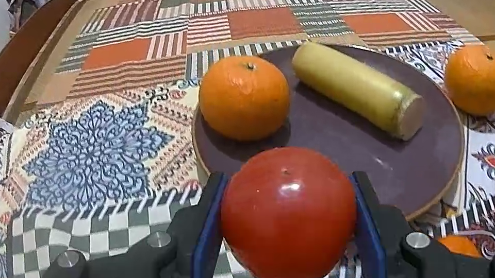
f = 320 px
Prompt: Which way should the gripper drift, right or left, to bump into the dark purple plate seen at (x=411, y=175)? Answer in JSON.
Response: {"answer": "right"}

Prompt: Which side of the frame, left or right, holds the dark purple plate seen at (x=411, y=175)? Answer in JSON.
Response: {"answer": "right"}

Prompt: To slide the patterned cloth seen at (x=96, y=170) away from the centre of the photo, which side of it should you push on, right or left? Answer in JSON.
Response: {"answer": "right"}

